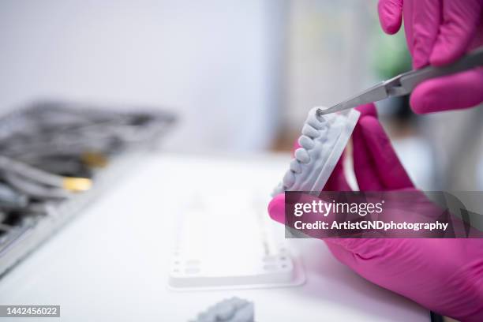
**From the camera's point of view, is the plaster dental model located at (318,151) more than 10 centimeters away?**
yes

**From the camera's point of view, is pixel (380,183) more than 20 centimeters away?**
yes

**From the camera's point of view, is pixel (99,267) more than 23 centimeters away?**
yes

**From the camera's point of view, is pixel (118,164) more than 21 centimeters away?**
yes

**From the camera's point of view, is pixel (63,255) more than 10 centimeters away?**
yes

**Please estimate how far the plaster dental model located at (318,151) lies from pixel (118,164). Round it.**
Around 0.17 meters.

